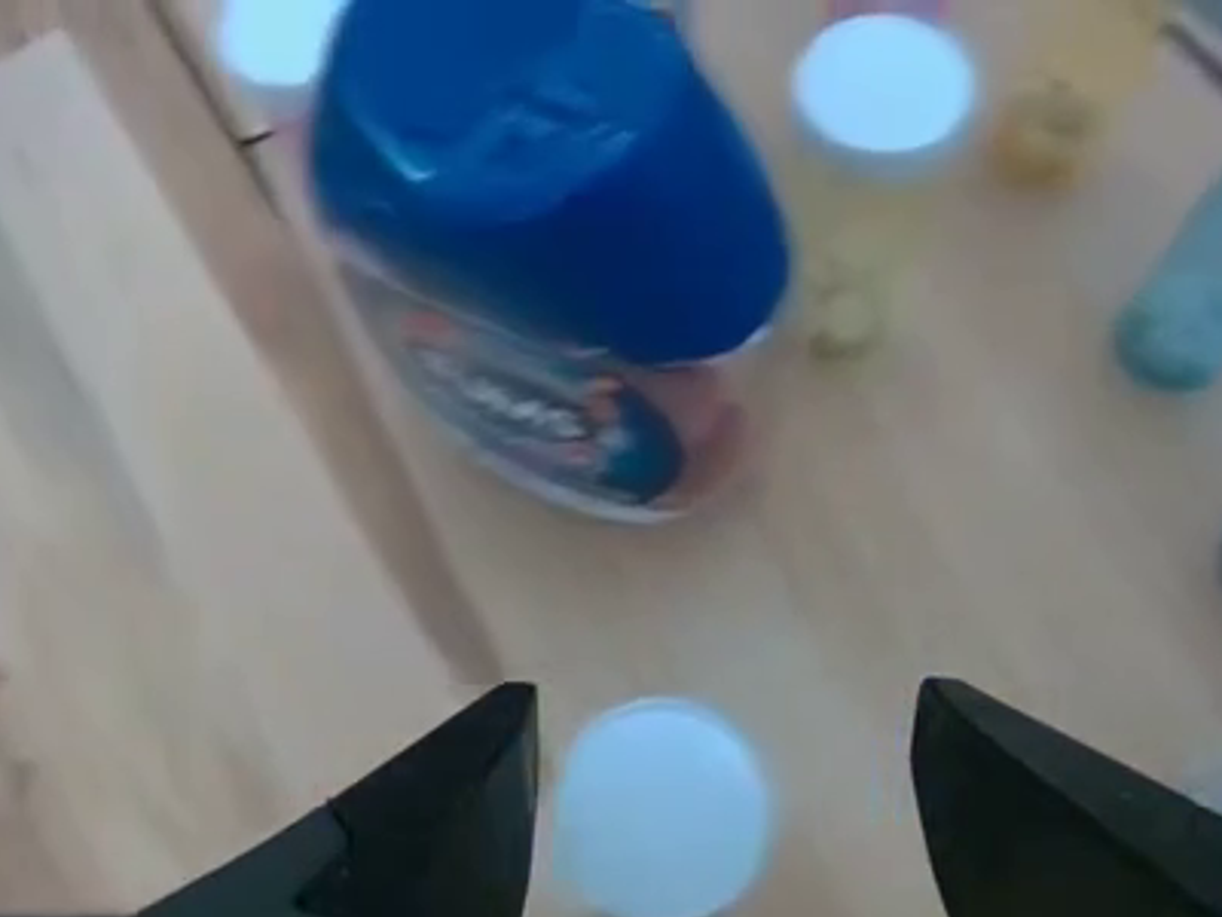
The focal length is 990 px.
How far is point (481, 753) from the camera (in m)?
0.086
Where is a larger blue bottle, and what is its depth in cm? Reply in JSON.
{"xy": [551, 212], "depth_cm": 11.1}
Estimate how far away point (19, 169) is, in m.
0.288
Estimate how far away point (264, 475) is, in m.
0.252
